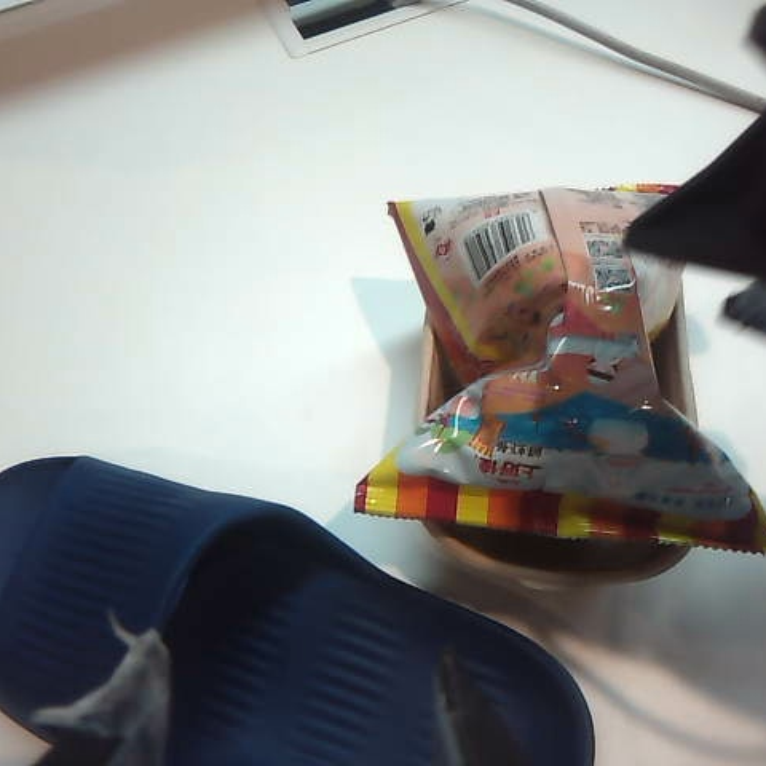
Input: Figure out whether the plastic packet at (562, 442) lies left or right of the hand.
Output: right
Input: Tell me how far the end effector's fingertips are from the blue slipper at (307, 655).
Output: approx. 20.4 cm
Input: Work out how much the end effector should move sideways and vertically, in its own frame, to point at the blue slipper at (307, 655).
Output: 1.6 cm left; 15.3 cm down
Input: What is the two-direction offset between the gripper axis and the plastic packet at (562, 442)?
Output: 7.2 cm right; 5.3 cm down
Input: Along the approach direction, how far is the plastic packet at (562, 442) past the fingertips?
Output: approx. 13.6 cm
